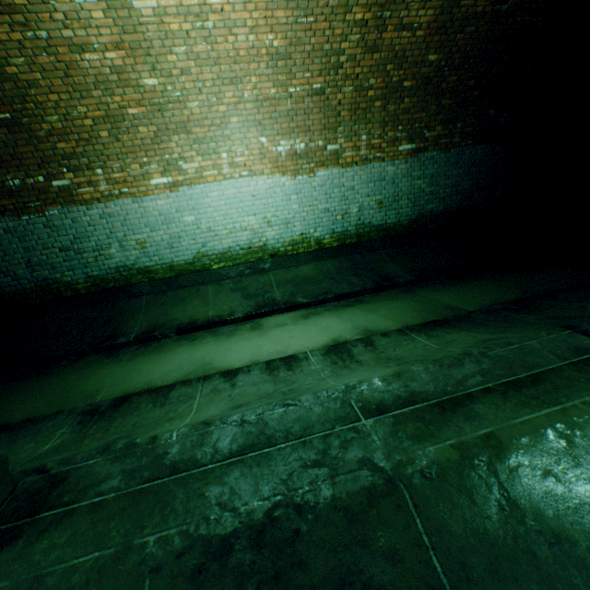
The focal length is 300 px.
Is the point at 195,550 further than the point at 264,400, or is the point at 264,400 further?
the point at 264,400

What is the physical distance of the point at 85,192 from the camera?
5.25 metres

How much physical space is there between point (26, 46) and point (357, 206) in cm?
572

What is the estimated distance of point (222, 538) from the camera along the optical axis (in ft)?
4.55

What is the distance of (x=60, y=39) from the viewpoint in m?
4.01

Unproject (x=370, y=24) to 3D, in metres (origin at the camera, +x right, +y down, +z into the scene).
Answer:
(1.22, -4.38, 4.77)

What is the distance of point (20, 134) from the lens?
4699 mm

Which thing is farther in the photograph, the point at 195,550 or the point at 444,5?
the point at 444,5

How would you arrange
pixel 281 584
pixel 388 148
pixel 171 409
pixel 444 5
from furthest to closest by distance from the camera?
pixel 388 148 → pixel 444 5 → pixel 171 409 → pixel 281 584

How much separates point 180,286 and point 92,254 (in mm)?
1660

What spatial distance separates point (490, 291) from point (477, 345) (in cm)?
249

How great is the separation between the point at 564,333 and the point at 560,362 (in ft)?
1.71

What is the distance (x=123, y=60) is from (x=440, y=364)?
584cm

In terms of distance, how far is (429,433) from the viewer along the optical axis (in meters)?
1.76

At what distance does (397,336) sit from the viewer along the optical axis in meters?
3.56

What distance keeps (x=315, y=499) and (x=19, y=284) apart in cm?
667

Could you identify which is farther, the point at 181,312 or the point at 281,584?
the point at 181,312

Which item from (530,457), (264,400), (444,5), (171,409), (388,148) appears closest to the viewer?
(530,457)

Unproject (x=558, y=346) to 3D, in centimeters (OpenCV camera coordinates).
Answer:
(212, 41, 238)

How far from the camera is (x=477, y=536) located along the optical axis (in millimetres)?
1376

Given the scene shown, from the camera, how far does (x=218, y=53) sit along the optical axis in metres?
4.61

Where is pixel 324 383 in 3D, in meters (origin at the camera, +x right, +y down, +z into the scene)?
(0.27, 0.80, 2.67)

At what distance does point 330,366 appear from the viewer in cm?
312
